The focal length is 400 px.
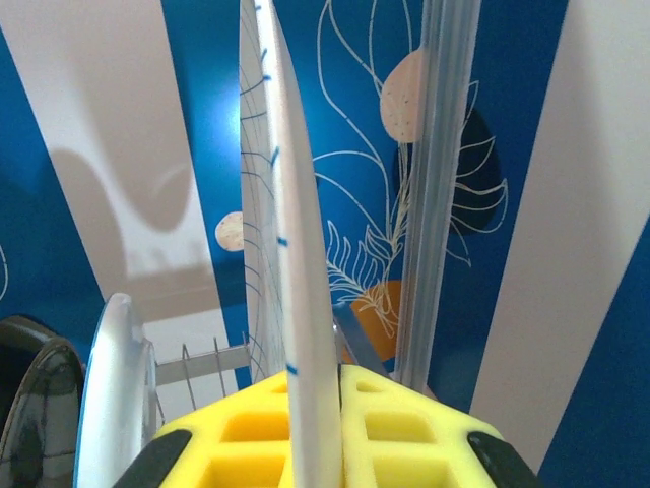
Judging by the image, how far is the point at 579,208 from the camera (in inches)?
12.65

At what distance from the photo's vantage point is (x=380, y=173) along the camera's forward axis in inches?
18.87

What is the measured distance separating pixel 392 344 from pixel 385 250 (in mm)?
178

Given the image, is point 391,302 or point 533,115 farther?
point 391,302

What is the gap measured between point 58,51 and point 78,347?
1.045ft

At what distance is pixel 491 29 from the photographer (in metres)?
0.372

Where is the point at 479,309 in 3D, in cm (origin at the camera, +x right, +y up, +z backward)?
(18.6, -7.8, -47.2)

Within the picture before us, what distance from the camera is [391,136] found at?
0.461 m

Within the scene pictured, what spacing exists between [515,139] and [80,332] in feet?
1.667

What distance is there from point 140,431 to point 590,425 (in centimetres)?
36.5

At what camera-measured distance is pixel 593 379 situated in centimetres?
33.6

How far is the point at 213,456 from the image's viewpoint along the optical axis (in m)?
0.057

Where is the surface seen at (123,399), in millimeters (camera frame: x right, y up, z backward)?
(-102, -79, -203)

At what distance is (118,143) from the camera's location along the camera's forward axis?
0.376 metres

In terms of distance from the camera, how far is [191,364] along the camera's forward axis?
400mm

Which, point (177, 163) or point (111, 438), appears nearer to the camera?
point (111, 438)

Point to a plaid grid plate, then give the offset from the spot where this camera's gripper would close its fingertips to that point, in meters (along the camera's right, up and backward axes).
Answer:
[300, 255], offset (-0.005, 0.032, 0.038)

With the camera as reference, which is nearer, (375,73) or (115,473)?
(115,473)
